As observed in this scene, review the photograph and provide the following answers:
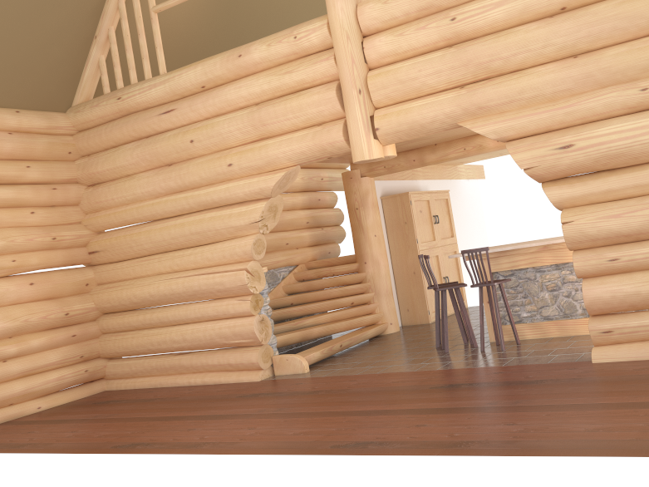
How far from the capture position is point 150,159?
1089cm

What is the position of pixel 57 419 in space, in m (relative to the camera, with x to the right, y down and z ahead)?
(-3.46, 2.28, 9.78)

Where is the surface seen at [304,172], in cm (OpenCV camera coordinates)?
(-36, -131, 1365)

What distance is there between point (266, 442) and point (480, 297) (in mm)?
3916

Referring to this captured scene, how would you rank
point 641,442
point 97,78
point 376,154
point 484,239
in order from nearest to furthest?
point 641,442, point 376,154, point 97,78, point 484,239

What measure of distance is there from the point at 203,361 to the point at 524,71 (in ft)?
19.5

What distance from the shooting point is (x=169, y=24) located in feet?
40.7

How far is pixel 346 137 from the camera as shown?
358 inches

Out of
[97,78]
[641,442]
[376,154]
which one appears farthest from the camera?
[97,78]

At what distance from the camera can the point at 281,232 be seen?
42.6 ft

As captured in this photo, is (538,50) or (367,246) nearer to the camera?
(538,50)

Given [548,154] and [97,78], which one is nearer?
[548,154]

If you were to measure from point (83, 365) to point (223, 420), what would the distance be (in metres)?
4.41

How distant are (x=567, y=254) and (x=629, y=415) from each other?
4.09 meters

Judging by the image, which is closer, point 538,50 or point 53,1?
point 538,50

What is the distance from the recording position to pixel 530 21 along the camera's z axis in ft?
25.8

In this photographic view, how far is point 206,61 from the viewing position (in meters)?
10.2

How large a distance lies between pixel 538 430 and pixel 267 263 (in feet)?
24.6

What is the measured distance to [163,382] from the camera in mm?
10993

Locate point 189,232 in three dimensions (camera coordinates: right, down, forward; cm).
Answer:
(-192, -16, 1061)

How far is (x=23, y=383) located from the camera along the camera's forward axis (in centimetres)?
1059

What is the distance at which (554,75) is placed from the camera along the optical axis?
758 cm

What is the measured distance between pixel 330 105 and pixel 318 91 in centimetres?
25
